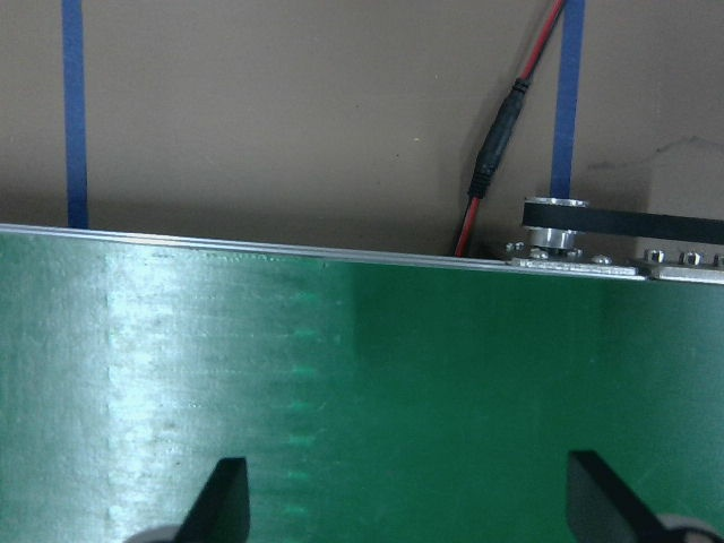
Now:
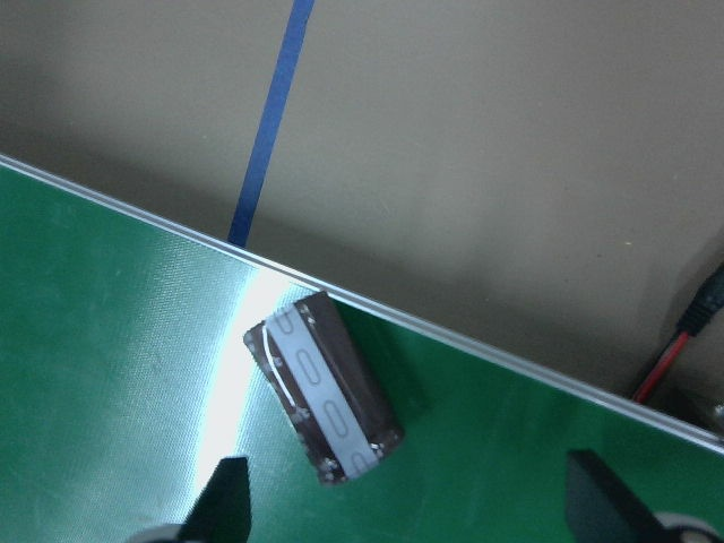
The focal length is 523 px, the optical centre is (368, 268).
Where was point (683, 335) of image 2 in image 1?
[475, 200]
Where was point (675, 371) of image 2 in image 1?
[477, 230]
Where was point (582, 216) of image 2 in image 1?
[375, 126]
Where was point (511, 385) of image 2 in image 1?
[344, 268]
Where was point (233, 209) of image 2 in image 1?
[65, 200]
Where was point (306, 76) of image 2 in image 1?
[96, 57]
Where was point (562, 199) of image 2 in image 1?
[356, 116]
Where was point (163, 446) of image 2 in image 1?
[65, 426]
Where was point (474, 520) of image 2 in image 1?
[348, 384]
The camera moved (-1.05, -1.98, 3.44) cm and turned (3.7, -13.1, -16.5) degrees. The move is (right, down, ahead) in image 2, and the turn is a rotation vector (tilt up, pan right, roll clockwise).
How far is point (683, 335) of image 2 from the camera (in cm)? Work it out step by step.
Match in image 1: (475, 200)
Lens distortion: small
With the camera's turn undone = (475, 200) rotated by (-3.7, 13.1, 16.5) degrees = (617, 283)
Shift in x = 617 - 683 = -66 px
Pixels from centre = 617 - 368 = 249 px
Depth = (focal length * move right - pixels from centre * move ahead) / shift = (523 * (-1.05) - 249 * 3.44) / (-66) = (-549.15 - 856.56) / (-66) = -1405.71 / (-66) = 21.3 cm
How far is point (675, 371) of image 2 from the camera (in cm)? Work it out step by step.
Match in image 1: (477, 230)
Lens distortion: small
With the camera's turn undone = (477, 230) rotated by (-3.7, 13.1, 16.5) degrees = (611, 315)
Shift in x = 611 - 675 = -64 px
Pixels from centre = 611 - 368 = 243 px
Depth = (focal length * move right - pixels from centre * move ahead) / shift = (523 * (-1.05) - 243 * 3.44) / (-64) = (-549.15 - 835.92) / (-64) = -1385.07 / (-64) = 21.6 cm
